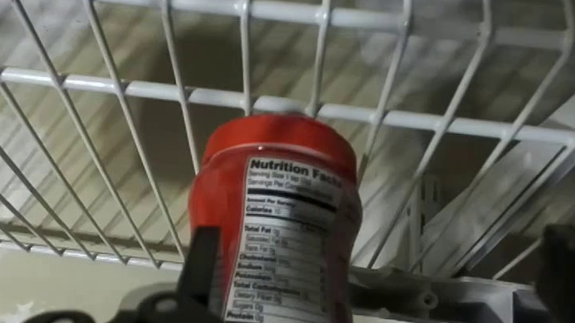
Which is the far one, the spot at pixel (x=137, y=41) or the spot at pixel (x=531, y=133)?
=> The spot at pixel (x=137, y=41)
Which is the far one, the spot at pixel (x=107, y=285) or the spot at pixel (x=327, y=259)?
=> The spot at pixel (x=107, y=285)
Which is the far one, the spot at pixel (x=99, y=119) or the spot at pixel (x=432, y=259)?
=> The spot at pixel (x=99, y=119)
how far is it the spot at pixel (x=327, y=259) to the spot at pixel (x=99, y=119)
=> Around 392 millimetres
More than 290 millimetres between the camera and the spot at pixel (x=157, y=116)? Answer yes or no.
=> Yes
